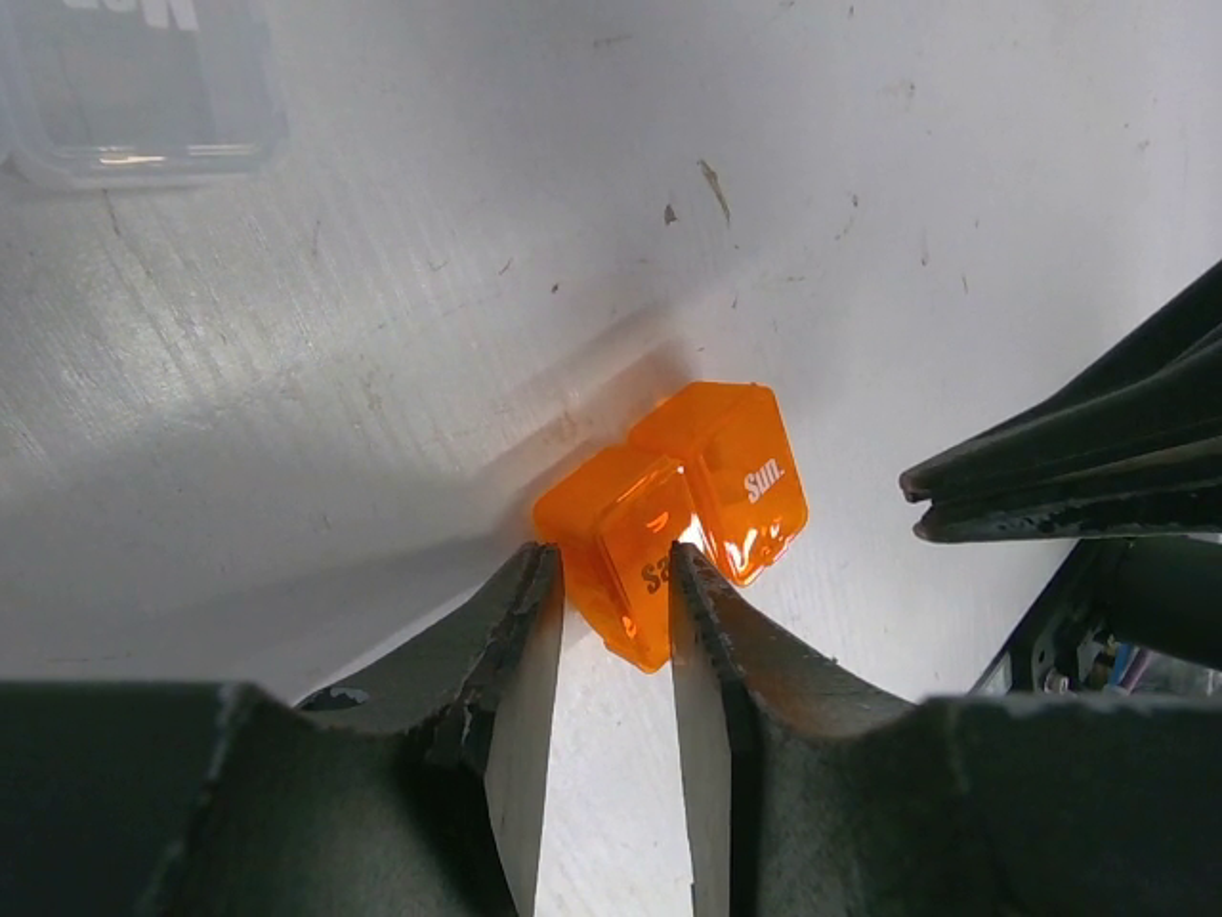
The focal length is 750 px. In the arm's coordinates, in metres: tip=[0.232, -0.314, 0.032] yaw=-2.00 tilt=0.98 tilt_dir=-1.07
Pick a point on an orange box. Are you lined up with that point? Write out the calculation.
Orange box: pixel (718, 428)
Spot straight below the gripper: (612, 556)
Gap right in the image ≈ 0.023 m
Gap up in the image ≈ 0.025 m
Image right, in the arm's axes = (cos(yaw), sin(yaw)) = (cos(-2.00), sin(-2.00)) = (-0.416, -0.909)
Image up, in the arm's axes = (-sin(yaw), cos(yaw)) = (0.909, -0.416)
Move = gap right × image right + gap up × image up = 0.023 × (-0.416, -0.909) + 0.025 × (0.909, -0.416) = (0.013, -0.031) m
Target = tip + move = (0.232, -0.314) + (0.013, -0.031) = (0.245, -0.345) m
Distance to move = √(0.013² + (-0.031)²) = 0.034 m
Lined up (within 0.02 m)? 0.034 ≥ 0.02, so no
